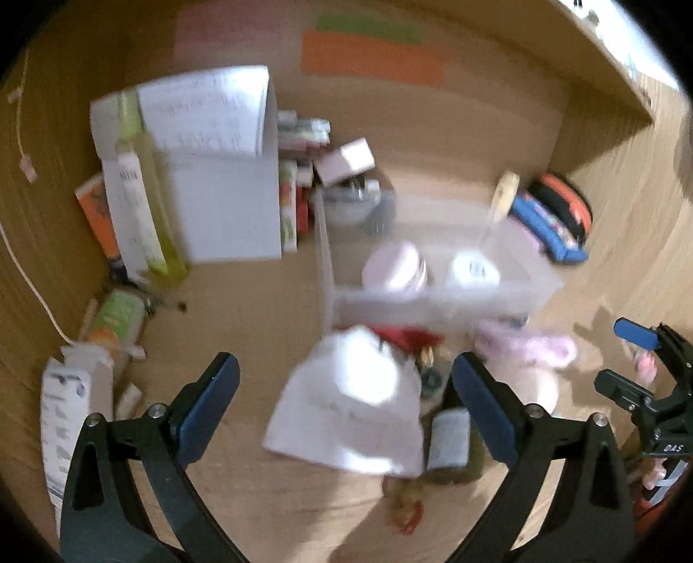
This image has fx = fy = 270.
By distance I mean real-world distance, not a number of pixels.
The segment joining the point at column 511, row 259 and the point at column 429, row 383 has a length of 21.4 cm.
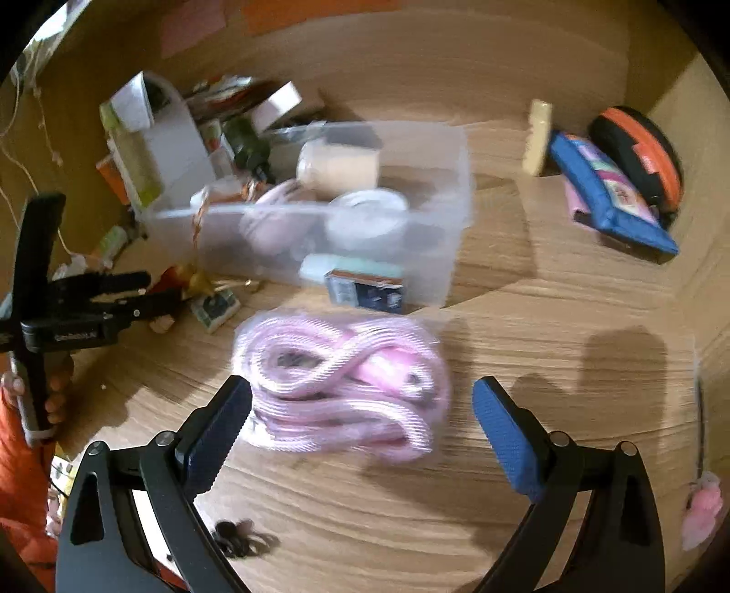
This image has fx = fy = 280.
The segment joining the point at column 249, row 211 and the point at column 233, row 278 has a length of 9.0 cm.
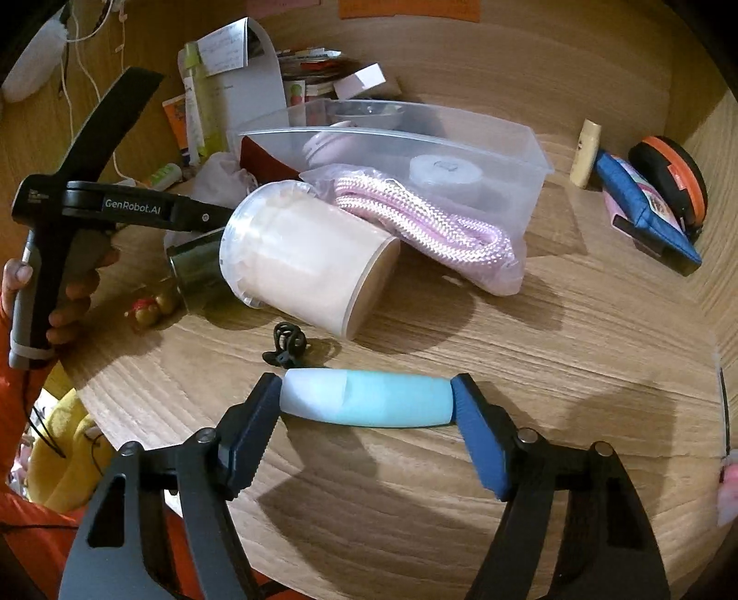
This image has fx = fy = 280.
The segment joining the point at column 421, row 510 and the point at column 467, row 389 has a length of 5.1 cm.
